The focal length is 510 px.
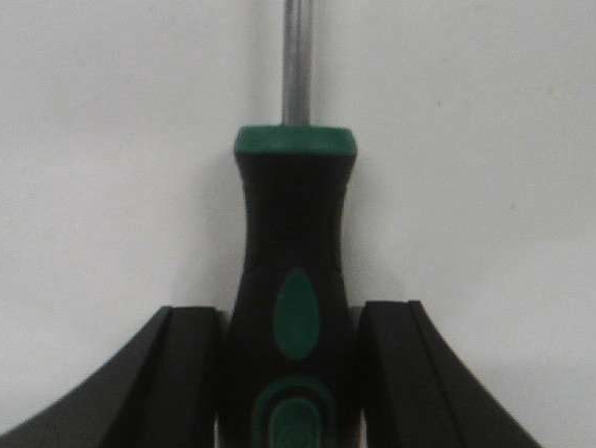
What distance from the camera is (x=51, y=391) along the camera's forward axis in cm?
12.7

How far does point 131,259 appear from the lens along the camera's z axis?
12.1 centimetres

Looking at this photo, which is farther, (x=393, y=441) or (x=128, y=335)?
(x=128, y=335)

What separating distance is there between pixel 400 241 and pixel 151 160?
0.202 feet

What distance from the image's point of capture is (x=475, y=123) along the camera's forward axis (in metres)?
0.118

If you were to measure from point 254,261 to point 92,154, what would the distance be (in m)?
0.047

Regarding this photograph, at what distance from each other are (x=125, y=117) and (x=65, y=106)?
0.013 metres

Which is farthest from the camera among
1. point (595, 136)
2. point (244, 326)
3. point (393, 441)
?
point (595, 136)

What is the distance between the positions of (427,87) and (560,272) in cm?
5.5

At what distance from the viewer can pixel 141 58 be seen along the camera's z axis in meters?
0.111

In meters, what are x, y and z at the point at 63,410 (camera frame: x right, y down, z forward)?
(-0.032, 0.025, 0.070)

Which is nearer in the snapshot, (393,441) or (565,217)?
(393,441)

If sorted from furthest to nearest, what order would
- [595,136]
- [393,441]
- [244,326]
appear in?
[595,136] > [244,326] > [393,441]

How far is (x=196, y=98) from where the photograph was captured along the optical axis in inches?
4.49

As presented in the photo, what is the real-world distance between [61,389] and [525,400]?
115mm

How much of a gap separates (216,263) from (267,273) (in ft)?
0.086

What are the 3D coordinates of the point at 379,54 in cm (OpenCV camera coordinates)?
(1.8, -3.8, 11.3)

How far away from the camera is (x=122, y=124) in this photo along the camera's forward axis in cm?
11.5

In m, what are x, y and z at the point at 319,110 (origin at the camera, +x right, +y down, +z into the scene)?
(0.005, -0.026, 0.116)

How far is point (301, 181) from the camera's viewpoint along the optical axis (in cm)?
9.6

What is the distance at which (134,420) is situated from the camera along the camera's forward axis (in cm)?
7.5

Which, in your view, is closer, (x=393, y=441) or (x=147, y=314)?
(x=393, y=441)

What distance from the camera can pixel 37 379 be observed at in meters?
0.126
